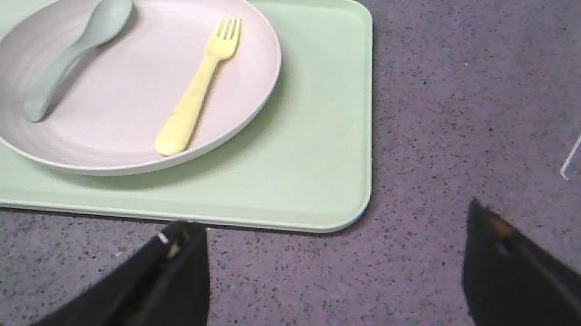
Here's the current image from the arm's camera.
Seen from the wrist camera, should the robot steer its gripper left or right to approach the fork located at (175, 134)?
left

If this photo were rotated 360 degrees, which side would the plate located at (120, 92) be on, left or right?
left

